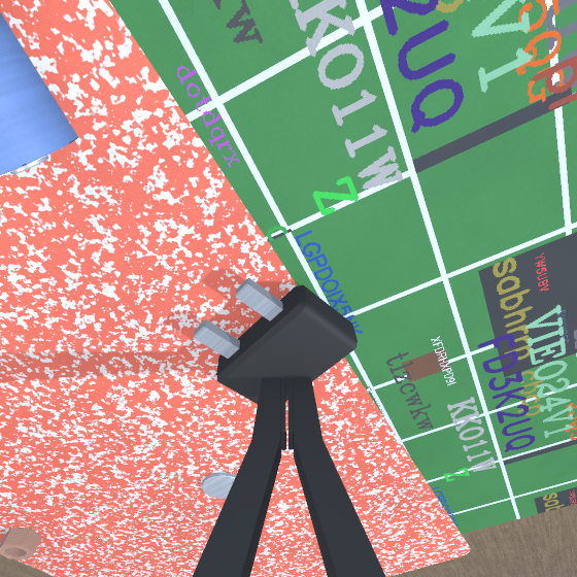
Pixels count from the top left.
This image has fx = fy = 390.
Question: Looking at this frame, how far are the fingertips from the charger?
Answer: 2.1cm.

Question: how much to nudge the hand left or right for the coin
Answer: Left 3.3cm.

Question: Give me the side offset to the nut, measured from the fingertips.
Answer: Left 13.7cm.

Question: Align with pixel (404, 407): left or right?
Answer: Right.

